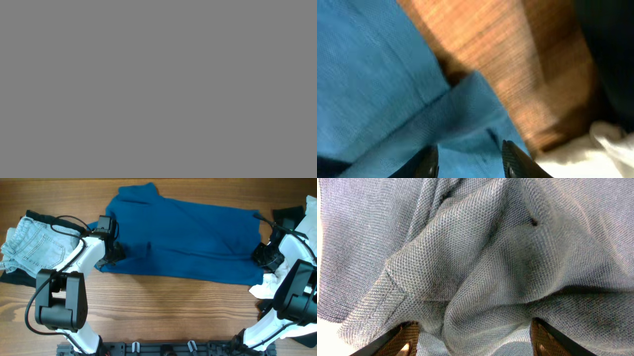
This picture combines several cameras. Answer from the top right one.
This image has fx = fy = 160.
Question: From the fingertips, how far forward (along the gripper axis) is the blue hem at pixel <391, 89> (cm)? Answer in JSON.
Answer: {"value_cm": 1.4}

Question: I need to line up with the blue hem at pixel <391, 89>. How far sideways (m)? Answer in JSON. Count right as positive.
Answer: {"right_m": -0.049}

